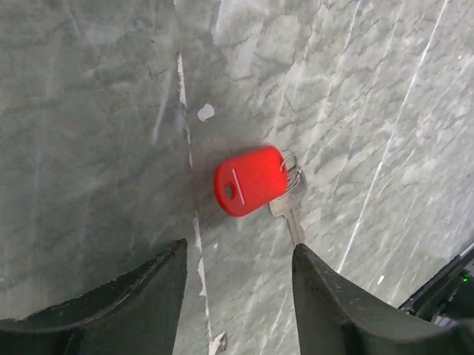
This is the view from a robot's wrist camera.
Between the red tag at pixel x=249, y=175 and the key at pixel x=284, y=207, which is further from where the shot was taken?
key
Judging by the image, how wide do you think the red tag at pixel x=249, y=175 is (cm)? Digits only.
2.2
